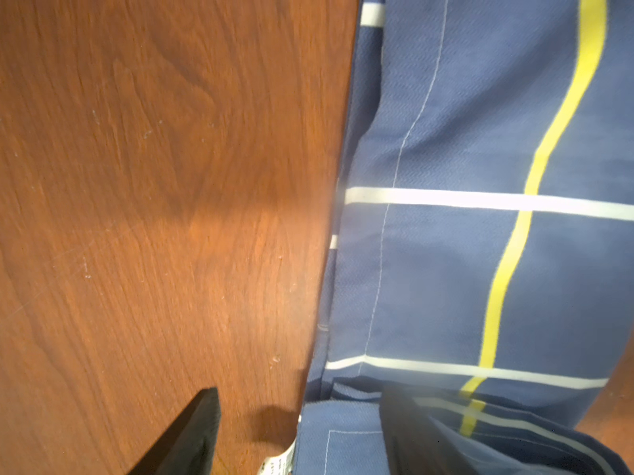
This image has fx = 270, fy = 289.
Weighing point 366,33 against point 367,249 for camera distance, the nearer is point 366,33.
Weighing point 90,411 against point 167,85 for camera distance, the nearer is point 167,85.
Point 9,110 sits 13 centimeters from the camera.
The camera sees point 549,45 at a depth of 13 centimeters.
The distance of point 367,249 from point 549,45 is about 13 centimeters.
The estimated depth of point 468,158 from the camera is 15 centimeters.
